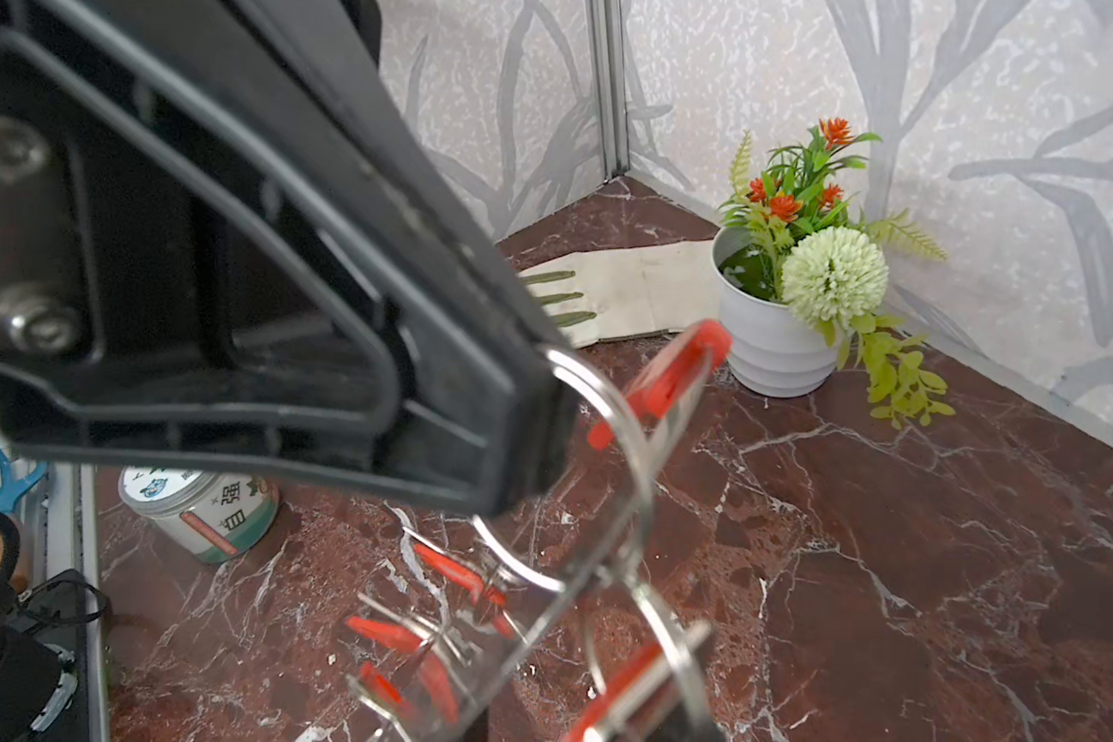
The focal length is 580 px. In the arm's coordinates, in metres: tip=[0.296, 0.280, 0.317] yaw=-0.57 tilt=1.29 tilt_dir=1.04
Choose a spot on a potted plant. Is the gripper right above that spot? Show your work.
Potted plant: pixel (802, 270)
Where the gripper would land: (554, 694)
Gap right in the image: about 0.148 m
Gap up in the image: about 0.285 m
Image right, in the arm's axes = (cos(yaw), sin(yaw)) = (cos(-0.57), sin(-0.57)) = (0.842, -0.540)
Image up, in the arm's axes = (-sin(yaw), cos(yaw)) = (0.540, 0.842)
Move = gap right * image right + gap up * image up = 0.148 * (0.842, -0.540) + 0.285 * (0.540, 0.842) = (0.279, 0.160) m
Target = tip + move = (0.296, 0.280) + (0.279, 0.160) = (0.575, 0.440) m
Length of the move = sqrt(0.279^2 + 0.160^2) = 0.322 m
Lined up (within 0.02 m)? 0.322 >= 0.02, so no
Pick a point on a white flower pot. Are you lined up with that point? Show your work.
White flower pot: pixel (779, 352)
Where the gripper would land: (554, 694)
Gap right in the image: about 0.152 m
Gap up in the image: about 0.310 m
Image right, in the arm's axes = (cos(yaw), sin(yaw)) = (cos(-0.57), sin(-0.57)) = (0.842, -0.540)
Image up, in the arm's axes = (-sin(yaw), cos(yaw)) = (0.540, 0.842)
Move = gap right * image right + gap up * image up = 0.152 * (0.842, -0.540) + 0.310 * (0.540, 0.842) = (0.295, 0.179) m
Target = tip + move = (0.296, 0.280) + (0.295, 0.179) = (0.591, 0.459) m
Length of the move = sqrt(0.295^2 + 0.179^2) = 0.345 m
Lined up (within 0.02 m)? 0.345 >= 0.02, so no
